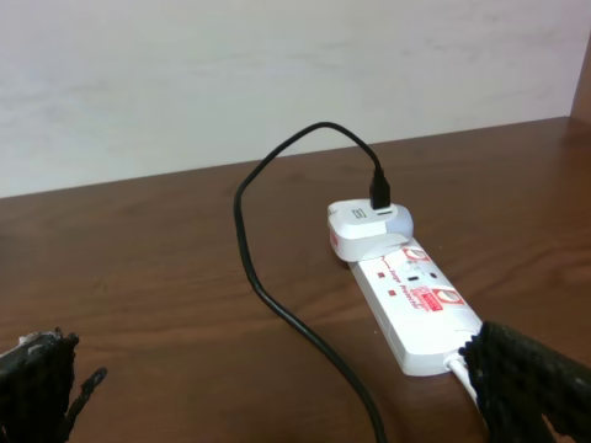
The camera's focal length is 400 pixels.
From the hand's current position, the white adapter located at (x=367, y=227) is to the right.
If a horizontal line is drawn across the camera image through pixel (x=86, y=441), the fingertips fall above it.
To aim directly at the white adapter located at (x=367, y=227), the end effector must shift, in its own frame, down.
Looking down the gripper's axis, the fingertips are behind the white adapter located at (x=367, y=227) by 233 mm.
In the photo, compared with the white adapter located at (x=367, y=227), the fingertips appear lower.
